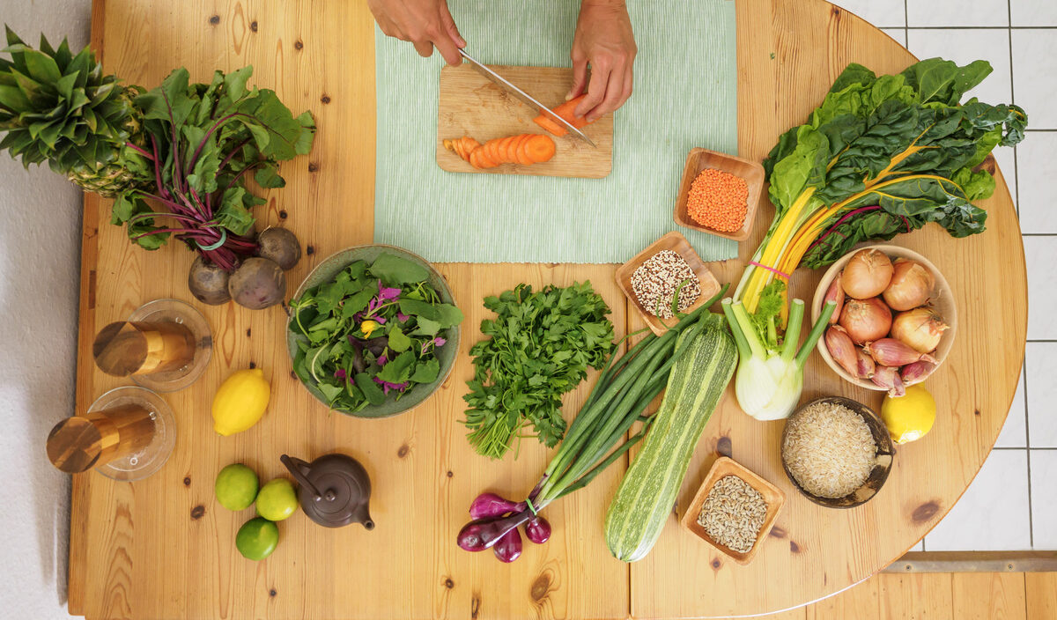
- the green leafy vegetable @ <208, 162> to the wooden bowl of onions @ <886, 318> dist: 32.2 inches
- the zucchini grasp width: 2.4 inches
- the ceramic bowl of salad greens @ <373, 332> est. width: 8.1 inches
